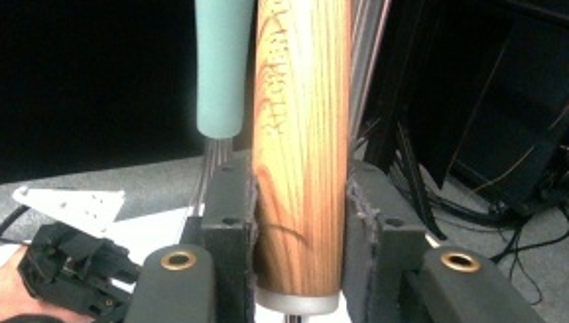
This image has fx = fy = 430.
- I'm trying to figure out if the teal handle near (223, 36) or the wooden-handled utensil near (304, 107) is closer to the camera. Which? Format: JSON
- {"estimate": "wooden-handled utensil"}
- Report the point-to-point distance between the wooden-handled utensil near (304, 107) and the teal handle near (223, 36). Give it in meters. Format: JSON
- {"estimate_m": 0.092}
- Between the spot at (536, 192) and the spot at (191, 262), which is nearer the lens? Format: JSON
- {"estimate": "spot at (191, 262)"}
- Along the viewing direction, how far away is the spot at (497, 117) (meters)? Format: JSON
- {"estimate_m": 1.549}
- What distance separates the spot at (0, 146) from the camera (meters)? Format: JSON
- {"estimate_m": 1.184}
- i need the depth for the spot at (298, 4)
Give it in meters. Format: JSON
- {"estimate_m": 0.096}
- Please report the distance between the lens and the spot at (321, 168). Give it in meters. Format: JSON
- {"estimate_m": 0.096}
